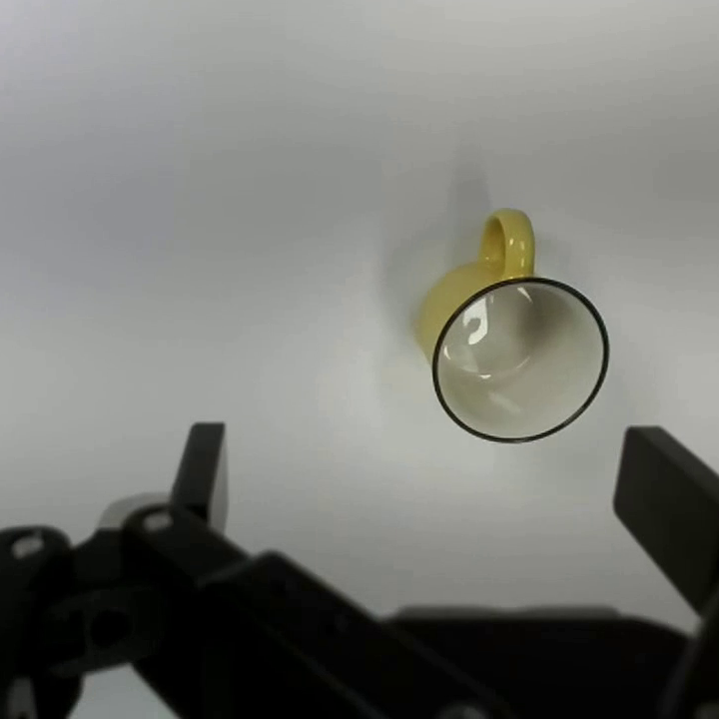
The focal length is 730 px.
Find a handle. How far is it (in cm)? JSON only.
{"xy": [509, 231], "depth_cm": 39.3}
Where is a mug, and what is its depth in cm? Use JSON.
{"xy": [509, 328], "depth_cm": 46.5}
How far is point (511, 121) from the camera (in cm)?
42.7
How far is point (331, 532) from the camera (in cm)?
52.1
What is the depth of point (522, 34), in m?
0.412
